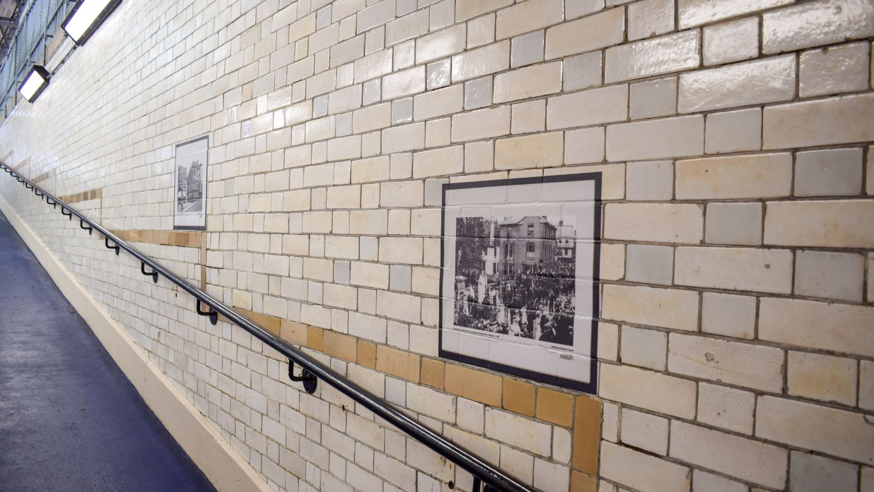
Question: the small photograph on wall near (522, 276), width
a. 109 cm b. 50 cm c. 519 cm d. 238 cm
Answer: b

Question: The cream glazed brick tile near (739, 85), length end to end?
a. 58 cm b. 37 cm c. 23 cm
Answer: c

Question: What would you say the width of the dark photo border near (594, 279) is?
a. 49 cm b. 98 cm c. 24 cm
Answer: a

